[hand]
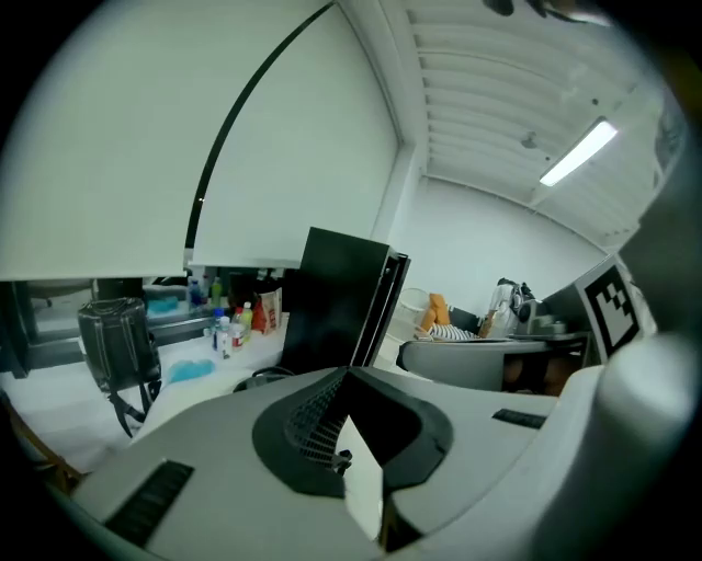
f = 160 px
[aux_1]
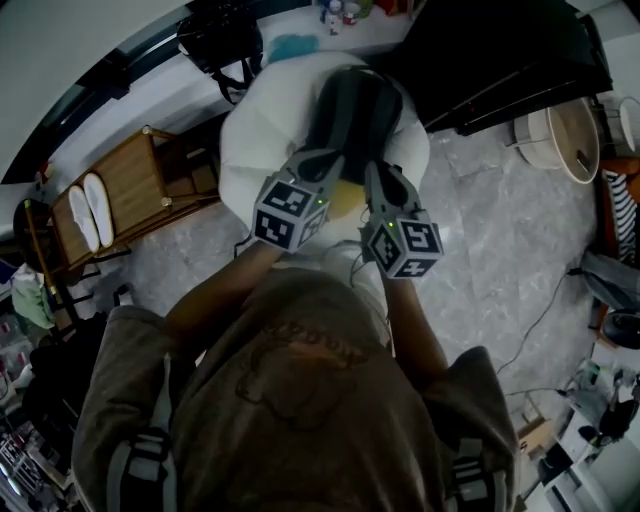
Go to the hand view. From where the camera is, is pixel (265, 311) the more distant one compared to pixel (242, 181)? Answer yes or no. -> yes
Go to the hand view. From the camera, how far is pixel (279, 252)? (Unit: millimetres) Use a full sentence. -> The camera sees pixel (279, 252) at a depth of 860 millimetres.
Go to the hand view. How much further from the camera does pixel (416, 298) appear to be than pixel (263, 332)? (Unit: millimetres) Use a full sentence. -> Behind pixel (263, 332), at a greater camera distance, sits pixel (416, 298), by 1784 millimetres.
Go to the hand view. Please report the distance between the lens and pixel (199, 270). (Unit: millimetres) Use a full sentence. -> The camera sees pixel (199, 270) at a depth of 840 millimetres.
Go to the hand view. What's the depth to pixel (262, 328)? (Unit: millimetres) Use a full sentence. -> Seen from the camera, pixel (262, 328) lies at a depth of 864 millimetres.
